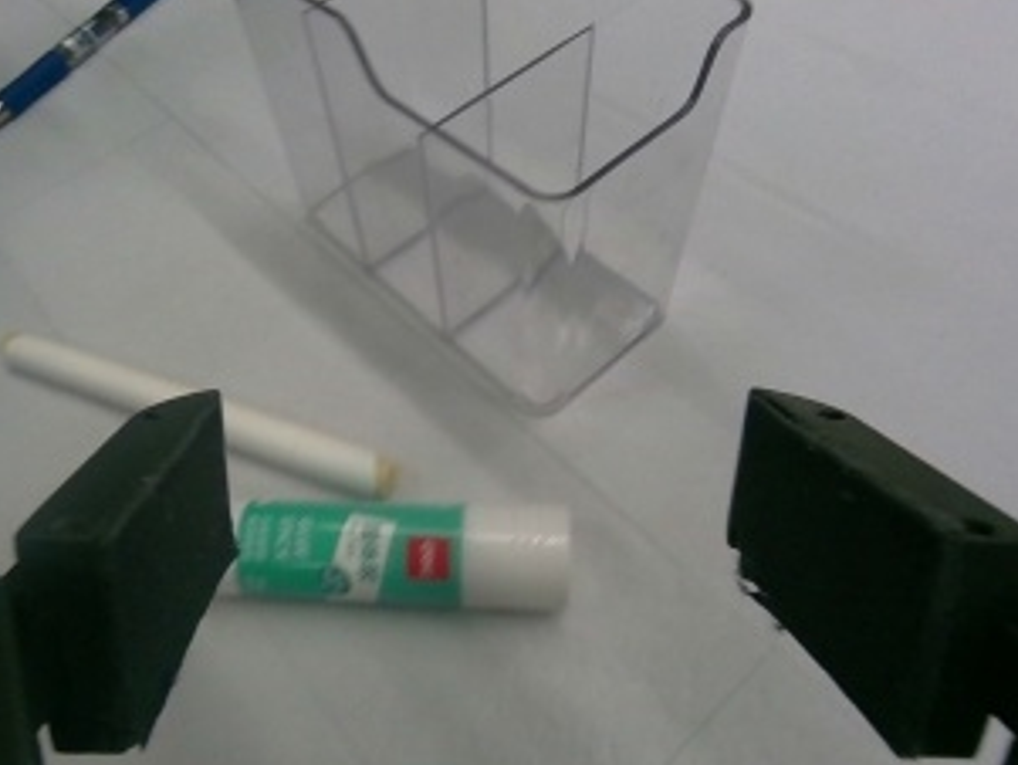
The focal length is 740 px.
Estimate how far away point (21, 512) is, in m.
0.222
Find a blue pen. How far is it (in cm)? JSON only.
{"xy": [49, 62], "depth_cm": 34.2}
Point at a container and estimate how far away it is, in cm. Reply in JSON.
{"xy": [498, 116], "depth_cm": 28.8}
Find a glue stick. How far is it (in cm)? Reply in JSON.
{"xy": [417, 556], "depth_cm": 17.5}
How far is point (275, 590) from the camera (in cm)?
18.4
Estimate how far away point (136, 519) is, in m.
0.071
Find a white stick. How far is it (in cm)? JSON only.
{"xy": [279, 441], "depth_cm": 21.4}
